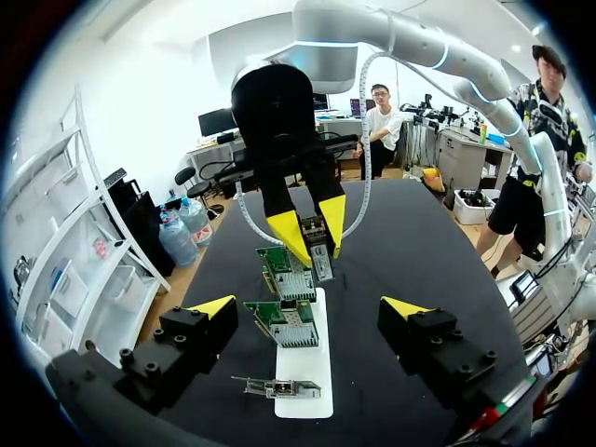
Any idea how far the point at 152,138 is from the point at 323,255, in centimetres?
244.1
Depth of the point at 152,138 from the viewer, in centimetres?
150.5
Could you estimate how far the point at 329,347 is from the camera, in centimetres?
25.9
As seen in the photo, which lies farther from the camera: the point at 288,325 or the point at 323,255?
point at 288,325
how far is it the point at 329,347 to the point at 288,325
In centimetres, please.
11.6
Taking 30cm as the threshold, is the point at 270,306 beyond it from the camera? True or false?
false
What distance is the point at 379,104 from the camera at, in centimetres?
146.7
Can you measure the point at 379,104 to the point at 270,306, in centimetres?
190.9
